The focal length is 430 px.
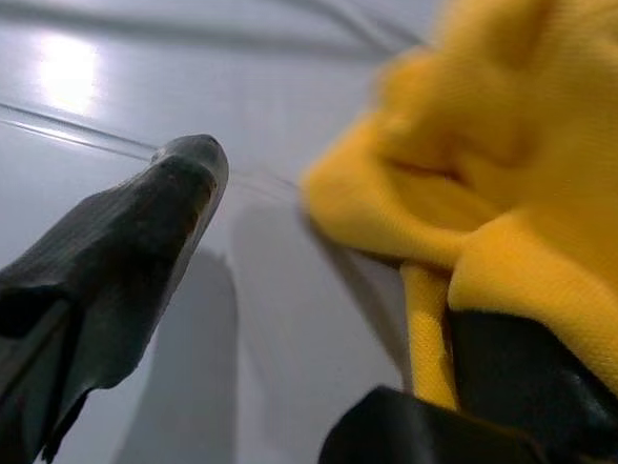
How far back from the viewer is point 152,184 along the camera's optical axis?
0.226ft

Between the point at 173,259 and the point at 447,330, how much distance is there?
0.05 metres

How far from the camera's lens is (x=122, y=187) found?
6.9cm

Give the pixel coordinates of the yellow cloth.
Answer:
(499, 136)

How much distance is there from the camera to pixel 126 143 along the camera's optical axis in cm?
9.8

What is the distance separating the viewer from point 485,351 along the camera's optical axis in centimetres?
6.6

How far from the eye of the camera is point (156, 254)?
61 mm

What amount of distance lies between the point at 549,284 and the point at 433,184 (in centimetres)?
3.8

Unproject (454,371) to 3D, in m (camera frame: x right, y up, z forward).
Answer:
(0.025, -0.024, 0.074)

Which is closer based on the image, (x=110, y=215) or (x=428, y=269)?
(x=110, y=215)

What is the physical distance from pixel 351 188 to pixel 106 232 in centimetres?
5.4

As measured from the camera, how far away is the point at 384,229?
0.09 metres

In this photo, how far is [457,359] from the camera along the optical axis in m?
0.07

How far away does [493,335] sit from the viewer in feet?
0.22

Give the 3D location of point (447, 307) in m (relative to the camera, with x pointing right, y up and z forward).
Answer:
(0.026, -0.014, 0.081)

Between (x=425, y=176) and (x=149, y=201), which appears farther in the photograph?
(x=425, y=176)

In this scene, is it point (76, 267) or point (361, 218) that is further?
point (361, 218)

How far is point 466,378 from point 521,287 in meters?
0.02
